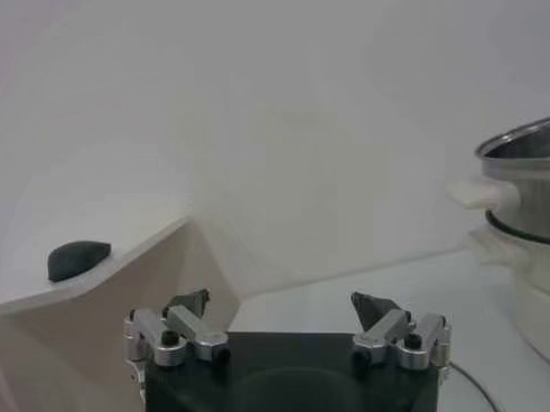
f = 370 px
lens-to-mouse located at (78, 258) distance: 48.4cm
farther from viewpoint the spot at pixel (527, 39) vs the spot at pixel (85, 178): the spot at pixel (85, 178)
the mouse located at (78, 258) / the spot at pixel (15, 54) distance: 50.0cm
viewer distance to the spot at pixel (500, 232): 35.7cm
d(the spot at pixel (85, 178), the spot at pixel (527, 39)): 84.6cm
